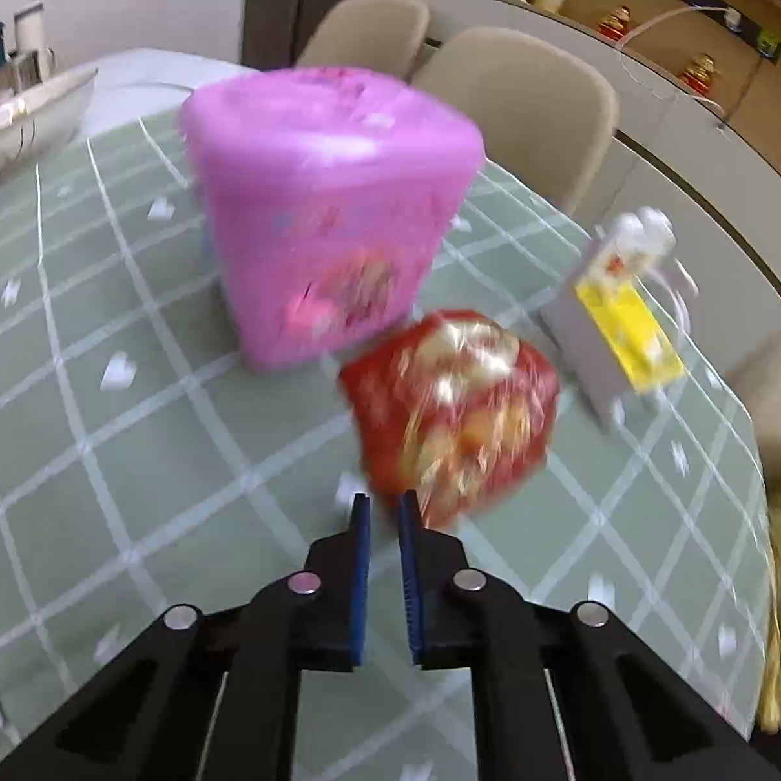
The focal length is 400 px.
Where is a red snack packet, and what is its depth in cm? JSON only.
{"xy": [453, 413], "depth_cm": 12.8}
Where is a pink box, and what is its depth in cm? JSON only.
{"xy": [320, 226], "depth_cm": 8.7}
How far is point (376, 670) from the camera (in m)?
0.10
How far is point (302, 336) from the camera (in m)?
0.13
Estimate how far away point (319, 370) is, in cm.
14.8
